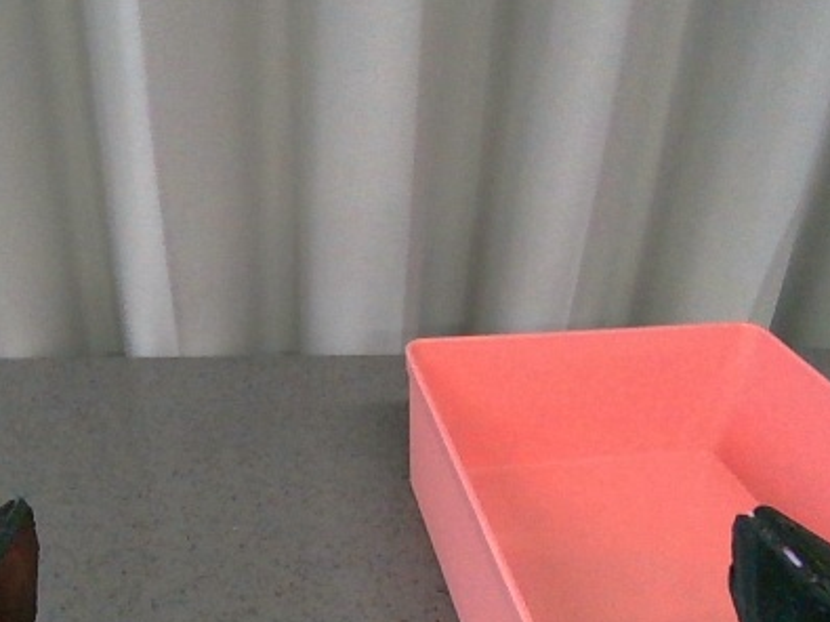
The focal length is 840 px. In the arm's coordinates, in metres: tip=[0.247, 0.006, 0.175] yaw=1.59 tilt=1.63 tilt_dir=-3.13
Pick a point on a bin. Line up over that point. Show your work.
Bin: pixel (469, 520)
Spot straight below the gripper: below the image
Gap right in the image: about 0.071 m
Gap up in the image: about 0.246 m
Image right, in the arm's axes = (cos(yaw), sin(yaw)) = (cos(1.59), sin(1.59)) = (-0.019, 1.000)
Image up, in the arm's axes = (-sin(yaw), cos(yaw)) = (-1.000, -0.019)
Move = gap right * image right + gap up * image up = 0.071 * (-0.019, 1.000) + 0.246 * (-1.000, -0.019) = (-0.247, 0.066) m
Target = tip + move = (0.247, 0.006) + (-0.247, 0.066) = (0.000, 0.072) m
Length of the move = sqrt((-0.247)^2 + 0.066^2) = 0.256 m
Lined up before moving (within 0.02 m)? 0.256 >= 0.02, so no
